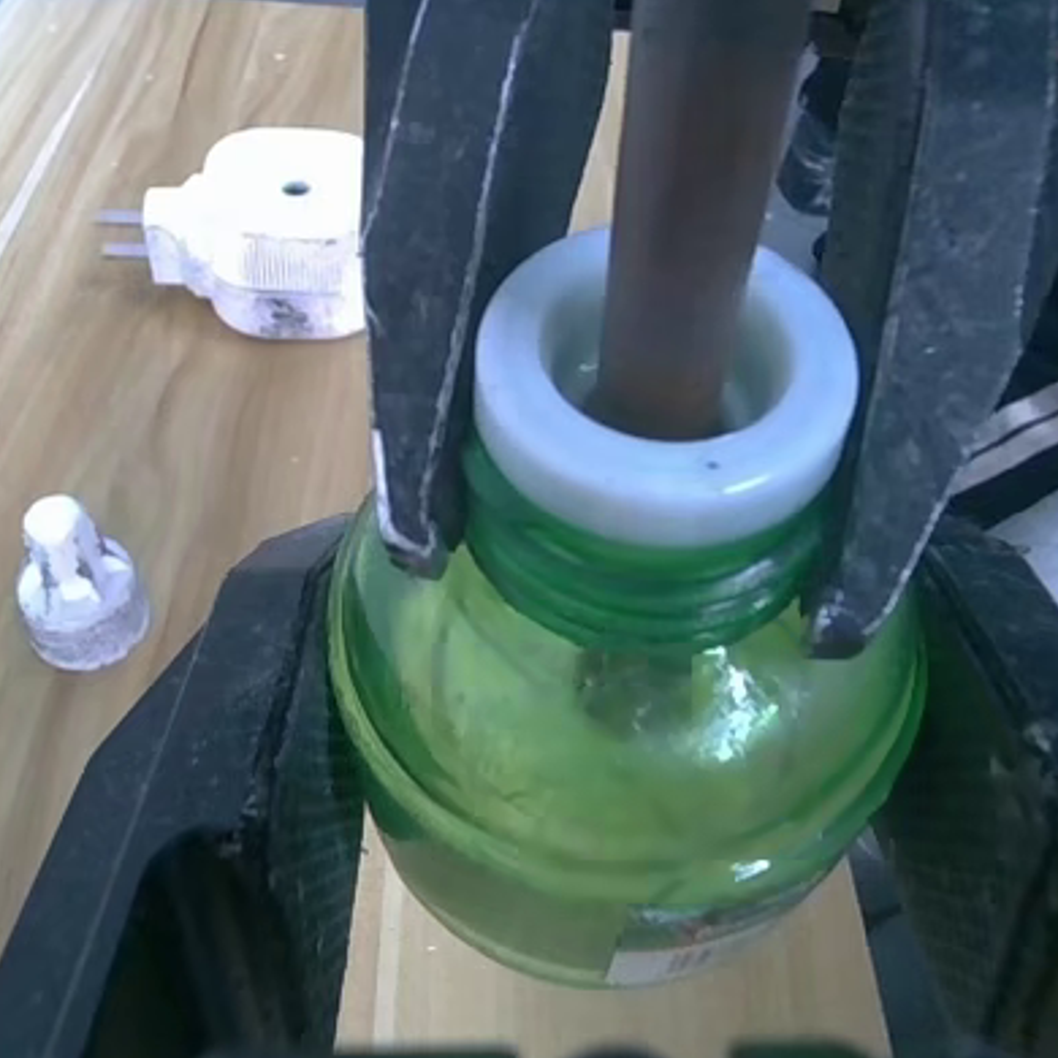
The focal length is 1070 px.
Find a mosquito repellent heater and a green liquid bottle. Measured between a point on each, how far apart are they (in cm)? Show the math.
Mosquito repellent heater: at (269, 231), depth: about 30.7 cm
Green liquid bottle: at (628, 717), depth: about 6.5 cm
Gap in the image plane: about 11.3 cm
Depth gap = 30.7 - 6.5 = 24.2 cm
Distance = sqrt(gap in the image plane^2 + depth gap^2) = sqrt(11.3^2 + 24.2^2) = 26.7 cm
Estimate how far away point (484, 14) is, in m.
0.067
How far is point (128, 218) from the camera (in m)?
0.358
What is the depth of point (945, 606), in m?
0.071
